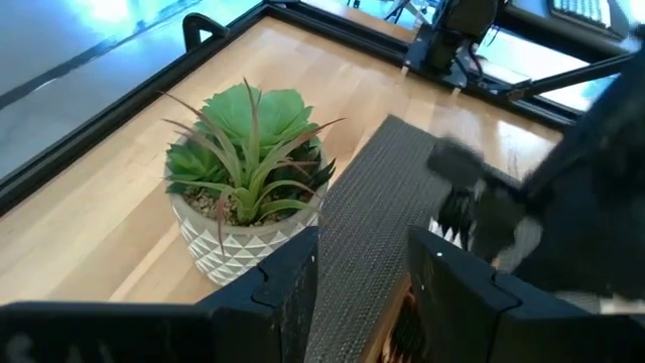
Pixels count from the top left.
the green succulent located at (x=247, y=172) separation from fingertips = 5.9 inches
